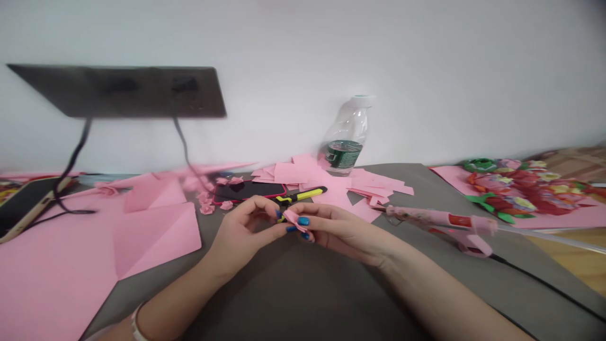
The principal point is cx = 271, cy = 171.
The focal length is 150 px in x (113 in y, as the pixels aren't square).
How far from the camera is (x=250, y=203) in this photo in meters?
0.182

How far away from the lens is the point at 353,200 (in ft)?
0.977

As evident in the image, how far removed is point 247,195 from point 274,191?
0.207 ft

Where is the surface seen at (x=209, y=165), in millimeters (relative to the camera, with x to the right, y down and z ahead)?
(-148, -18, 355)

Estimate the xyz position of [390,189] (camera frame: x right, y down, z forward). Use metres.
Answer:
(0.242, 0.049, 0.300)

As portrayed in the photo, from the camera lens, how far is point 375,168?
1.246 ft

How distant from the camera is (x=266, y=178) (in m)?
0.344

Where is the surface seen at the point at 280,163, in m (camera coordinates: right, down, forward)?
(0.023, -0.026, 0.350)

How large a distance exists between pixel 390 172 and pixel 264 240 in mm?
376

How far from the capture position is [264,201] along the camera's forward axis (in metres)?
0.184

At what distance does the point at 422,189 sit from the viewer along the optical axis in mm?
323

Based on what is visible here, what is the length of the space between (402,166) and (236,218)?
1.472 feet

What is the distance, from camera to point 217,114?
9.78 inches

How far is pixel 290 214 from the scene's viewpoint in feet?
0.550

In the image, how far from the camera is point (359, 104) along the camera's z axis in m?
0.228

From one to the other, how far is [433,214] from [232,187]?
342 mm

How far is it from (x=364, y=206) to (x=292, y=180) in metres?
0.152
